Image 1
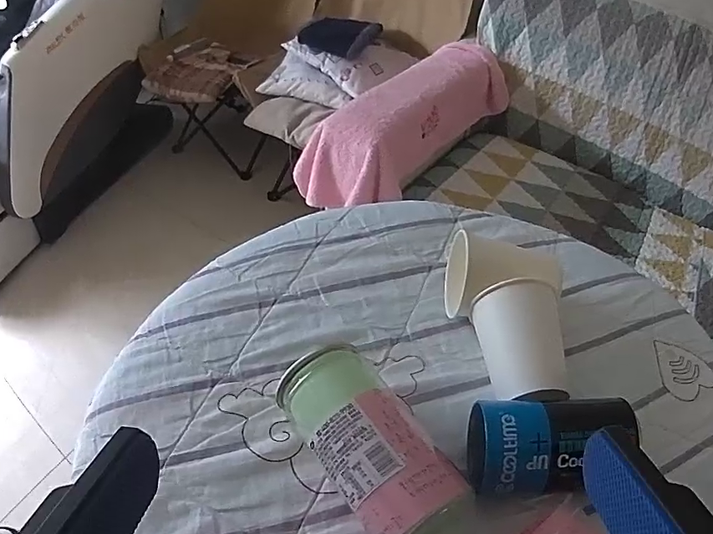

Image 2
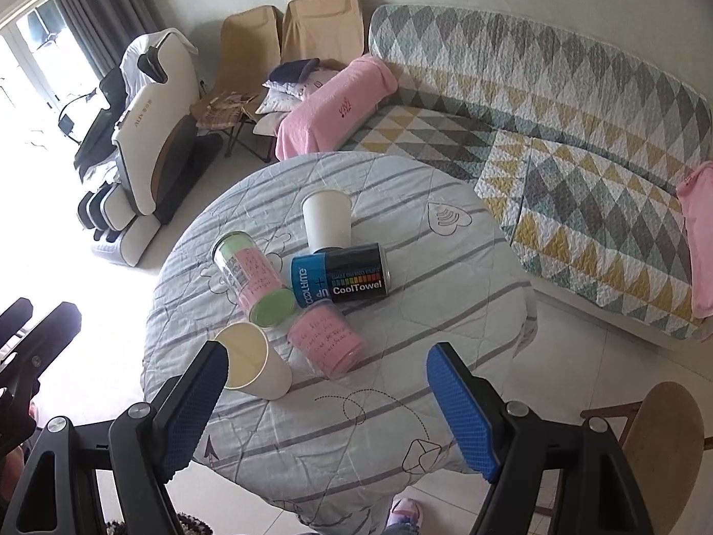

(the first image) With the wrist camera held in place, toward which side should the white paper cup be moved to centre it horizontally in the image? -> left
